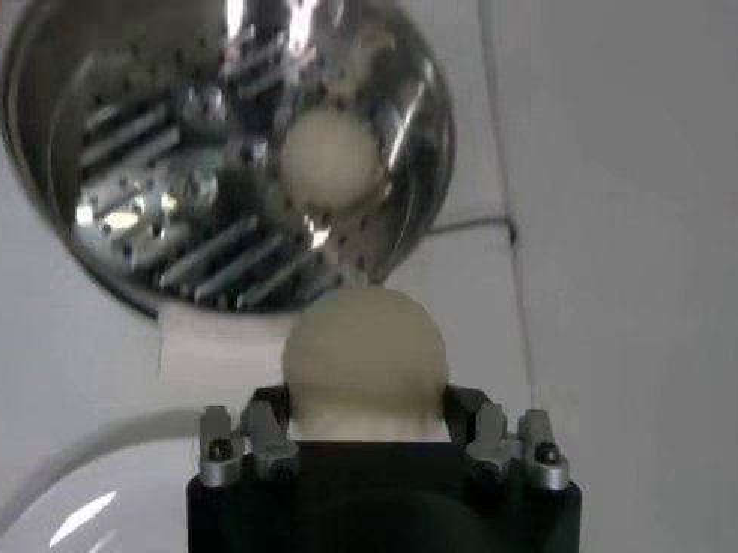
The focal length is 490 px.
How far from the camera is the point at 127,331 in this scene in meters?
0.484

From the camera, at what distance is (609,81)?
0.484 meters

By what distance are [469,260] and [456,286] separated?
0.041 m

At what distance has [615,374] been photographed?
0.456 metres

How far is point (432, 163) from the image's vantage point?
39.3cm

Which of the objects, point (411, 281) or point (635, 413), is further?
point (411, 281)

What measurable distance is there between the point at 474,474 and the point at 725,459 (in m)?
0.305

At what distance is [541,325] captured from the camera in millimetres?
563

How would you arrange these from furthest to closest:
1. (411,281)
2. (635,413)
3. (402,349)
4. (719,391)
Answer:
(411,281) → (635,413) → (719,391) → (402,349)

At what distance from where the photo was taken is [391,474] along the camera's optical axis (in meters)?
0.153

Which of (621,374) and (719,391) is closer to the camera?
(719,391)

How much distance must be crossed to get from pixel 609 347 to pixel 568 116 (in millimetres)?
248

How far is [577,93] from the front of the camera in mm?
524

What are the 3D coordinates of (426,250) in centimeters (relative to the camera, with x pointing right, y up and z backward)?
(7.0, 3.2, -61.6)

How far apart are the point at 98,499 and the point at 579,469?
45.3 cm

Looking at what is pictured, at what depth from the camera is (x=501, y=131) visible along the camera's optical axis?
2.170 feet

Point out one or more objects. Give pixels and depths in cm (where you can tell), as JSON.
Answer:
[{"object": "held baozi", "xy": [362, 359], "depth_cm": 20.9}, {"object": "steel basket", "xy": [143, 196]}]

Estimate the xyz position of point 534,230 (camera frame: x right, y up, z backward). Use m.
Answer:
(0.192, 0.053, -0.585)
